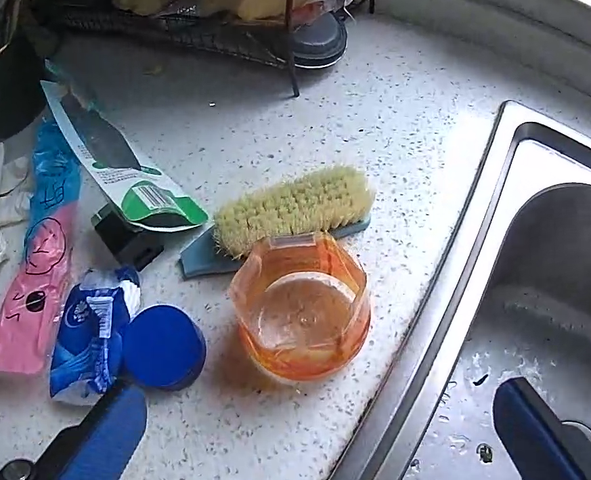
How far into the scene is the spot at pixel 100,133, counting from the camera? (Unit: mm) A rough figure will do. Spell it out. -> Two hundred sixty-eight millimetres
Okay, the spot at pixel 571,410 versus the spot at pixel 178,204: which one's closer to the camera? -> The spot at pixel 178,204
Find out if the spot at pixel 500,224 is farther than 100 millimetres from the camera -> Yes
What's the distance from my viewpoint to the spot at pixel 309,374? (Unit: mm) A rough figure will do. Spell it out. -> One hundred eighty millimetres
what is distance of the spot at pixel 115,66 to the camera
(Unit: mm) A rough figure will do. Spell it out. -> Three hundred sixty-one millimetres
